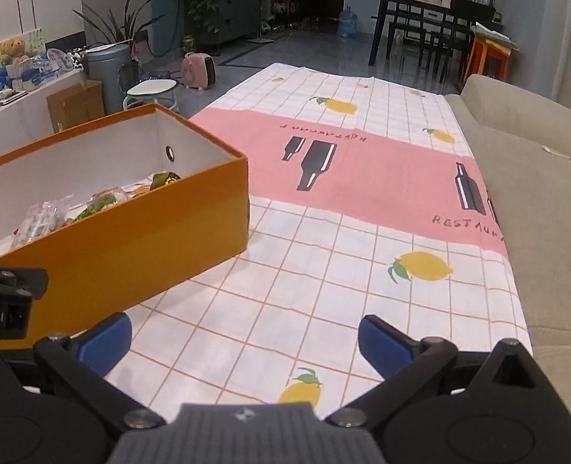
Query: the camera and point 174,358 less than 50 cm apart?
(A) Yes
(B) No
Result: A
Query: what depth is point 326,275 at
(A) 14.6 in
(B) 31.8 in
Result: A
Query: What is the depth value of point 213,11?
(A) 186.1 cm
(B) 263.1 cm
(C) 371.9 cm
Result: B
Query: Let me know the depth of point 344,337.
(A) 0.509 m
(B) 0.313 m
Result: B
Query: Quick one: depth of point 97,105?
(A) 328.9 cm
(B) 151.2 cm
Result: B
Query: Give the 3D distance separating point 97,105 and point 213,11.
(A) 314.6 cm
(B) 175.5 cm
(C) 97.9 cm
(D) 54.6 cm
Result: B
